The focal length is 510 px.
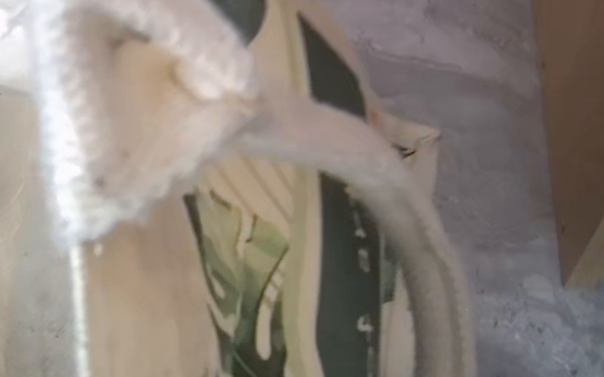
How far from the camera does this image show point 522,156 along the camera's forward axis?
375 mm

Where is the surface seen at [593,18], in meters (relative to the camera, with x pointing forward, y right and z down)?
(0.264, 0.104, -0.061)

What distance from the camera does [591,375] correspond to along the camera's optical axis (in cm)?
32.0

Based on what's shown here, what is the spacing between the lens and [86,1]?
0.057 metres

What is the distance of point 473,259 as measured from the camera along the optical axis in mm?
354

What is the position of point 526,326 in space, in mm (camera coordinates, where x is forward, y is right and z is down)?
(334, 110, 71)

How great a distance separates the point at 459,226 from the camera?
1.194 feet

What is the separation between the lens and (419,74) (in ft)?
1.355

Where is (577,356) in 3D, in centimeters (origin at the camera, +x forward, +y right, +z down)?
(32.5, 12.8, 8.2)

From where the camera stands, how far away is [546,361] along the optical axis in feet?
1.069

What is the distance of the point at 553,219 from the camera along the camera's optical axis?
356mm

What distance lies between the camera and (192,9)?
2.61 inches
